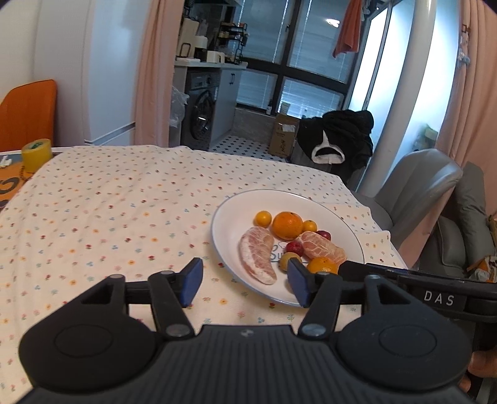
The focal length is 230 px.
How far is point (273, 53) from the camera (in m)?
2.29
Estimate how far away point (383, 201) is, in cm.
114.0
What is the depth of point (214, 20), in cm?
205.5
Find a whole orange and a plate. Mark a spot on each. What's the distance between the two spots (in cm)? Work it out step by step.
Whole orange: at (287, 223), depth: about 31.3 cm
Plate: at (233, 216), depth: about 31.6 cm
Gap in the image plane: about 7.4 cm
Depth gap = 31.6 - 31.3 = 0.3 cm
Distance = sqrt(gap in the image plane^2 + depth gap^2) = sqrt(7.4^2 + 0.3^2) = 7.4 cm
